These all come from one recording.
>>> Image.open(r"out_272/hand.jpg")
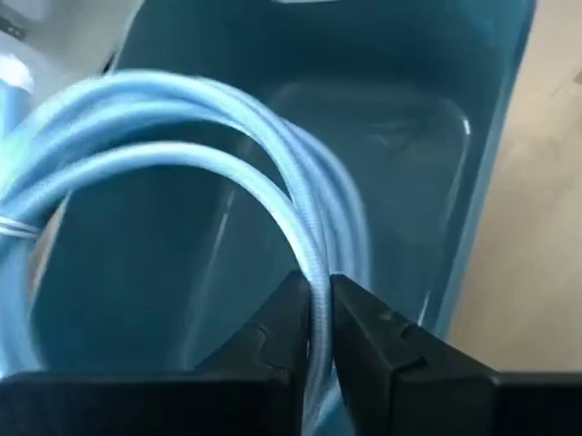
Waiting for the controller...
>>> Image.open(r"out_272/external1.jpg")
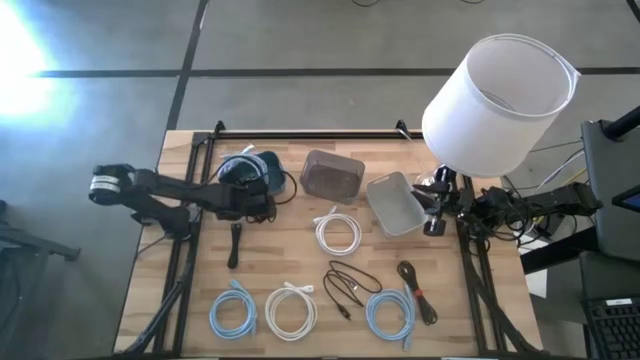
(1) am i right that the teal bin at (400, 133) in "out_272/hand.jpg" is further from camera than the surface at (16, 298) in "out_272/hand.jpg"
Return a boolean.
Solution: True
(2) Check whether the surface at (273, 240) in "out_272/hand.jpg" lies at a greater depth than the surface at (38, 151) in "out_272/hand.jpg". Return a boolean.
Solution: True
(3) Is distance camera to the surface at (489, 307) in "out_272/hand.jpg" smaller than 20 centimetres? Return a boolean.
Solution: True
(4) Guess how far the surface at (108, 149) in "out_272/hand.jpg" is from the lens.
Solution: 13.0 centimetres.
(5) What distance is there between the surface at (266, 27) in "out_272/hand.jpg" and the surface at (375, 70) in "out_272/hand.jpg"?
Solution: 5.2 centimetres.
